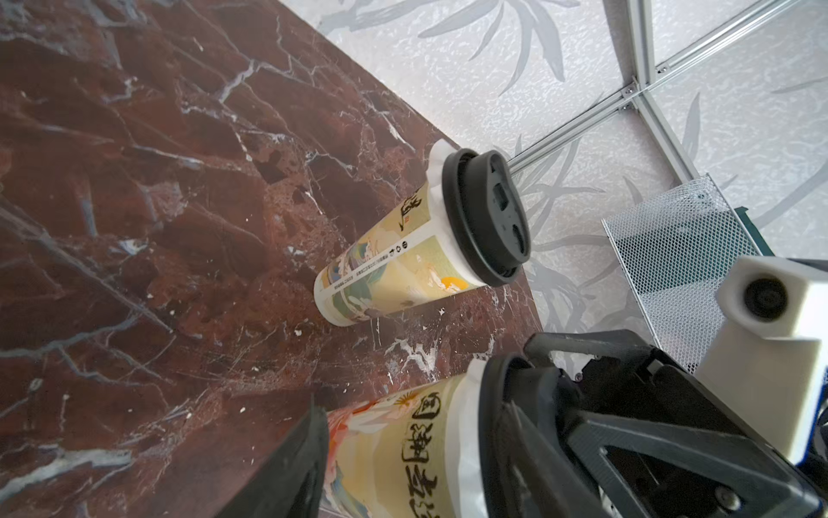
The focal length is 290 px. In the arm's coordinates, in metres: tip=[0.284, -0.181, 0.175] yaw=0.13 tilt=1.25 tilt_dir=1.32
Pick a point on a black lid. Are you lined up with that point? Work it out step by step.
Black lid: at (484, 207)
Where the gripper would land if lowered straight down: (223, 447)
Gap right in the image ≈ 0.035 m
Gap up in the image ≈ 0.100 m
Image right, in the arm's axes = (cos(yaw), sin(yaw)) = (cos(0.13), sin(0.13)) = (0.992, 0.130)
Image up, in the arm's axes = (-sin(yaw), cos(yaw)) = (-0.130, 0.992)
Move = gap right * image right + gap up * image up = 0.035 * (0.992, 0.130) + 0.100 * (-0.130, 0.992) = (0.022, 0.104) m
Goal = tip + move = (0.284, -0.181) + (0.022, 0.104) = (0.306, -0.077) m
Length of the move = sqrt(0.022^2 + 0.104^2) = 0.106 m
Lined up (within 0.02 m)? 0.106 >= 0.02, so no
